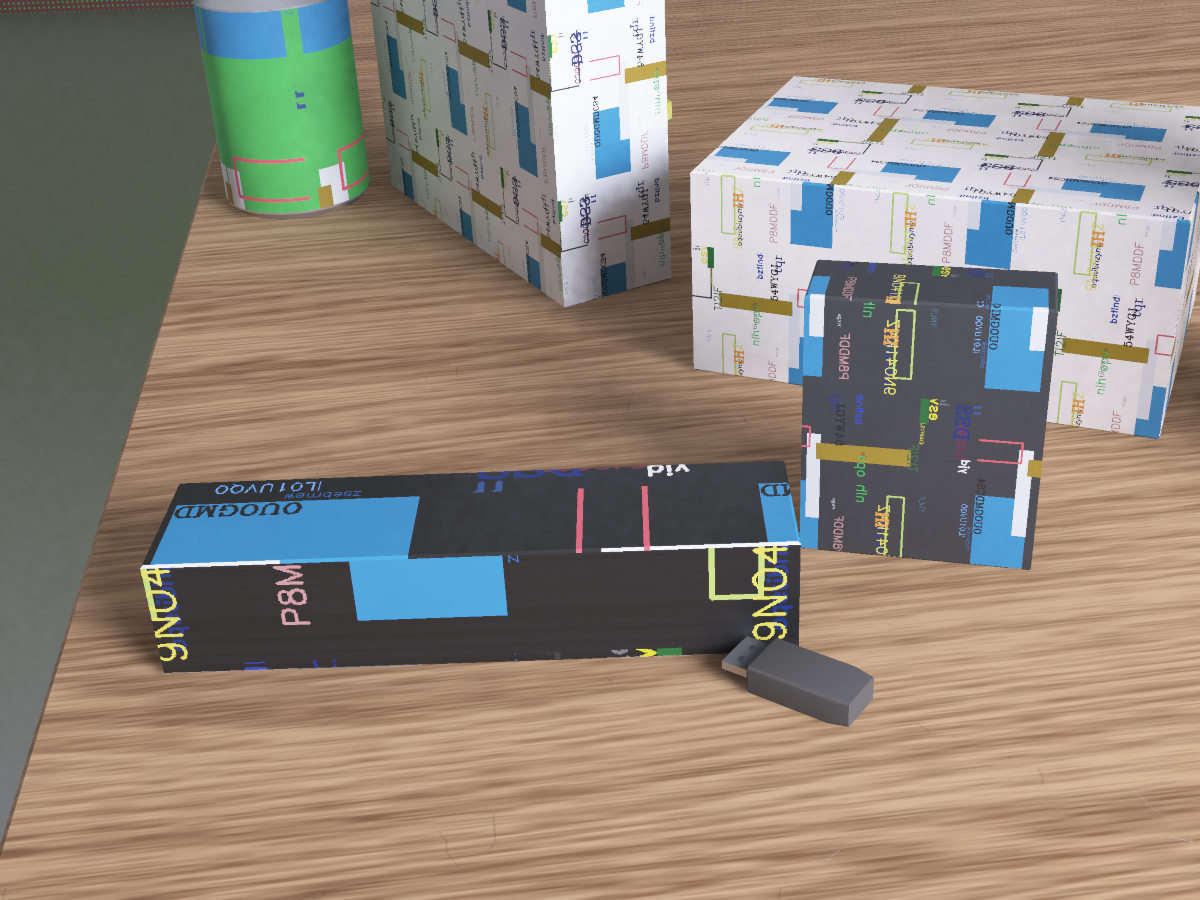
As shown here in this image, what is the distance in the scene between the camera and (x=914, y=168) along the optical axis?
578mm

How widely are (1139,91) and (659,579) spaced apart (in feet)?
1.97

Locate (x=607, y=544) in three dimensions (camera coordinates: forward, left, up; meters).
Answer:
(0.448, -0.002, -0.027)

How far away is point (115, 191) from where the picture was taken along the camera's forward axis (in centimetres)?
284.9

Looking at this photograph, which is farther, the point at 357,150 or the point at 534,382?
the point at 357,150

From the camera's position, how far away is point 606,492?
1.553ft

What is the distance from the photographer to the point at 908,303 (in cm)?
46.1

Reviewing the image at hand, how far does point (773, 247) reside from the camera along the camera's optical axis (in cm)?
58.8

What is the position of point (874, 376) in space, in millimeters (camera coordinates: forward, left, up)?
(475, -83, 22)

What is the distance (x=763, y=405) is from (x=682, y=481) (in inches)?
5.15

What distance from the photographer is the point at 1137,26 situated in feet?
3.39

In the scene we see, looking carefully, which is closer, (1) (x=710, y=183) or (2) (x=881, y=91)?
(1) (x=710, y=183)

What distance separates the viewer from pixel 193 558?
452 mm

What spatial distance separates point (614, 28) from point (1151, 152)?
0.707ft

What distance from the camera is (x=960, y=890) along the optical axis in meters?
0.38

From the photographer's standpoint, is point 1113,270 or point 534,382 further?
point 534,382

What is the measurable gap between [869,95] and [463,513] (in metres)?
0.30

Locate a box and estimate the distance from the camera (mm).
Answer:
[925,410], 476 mm
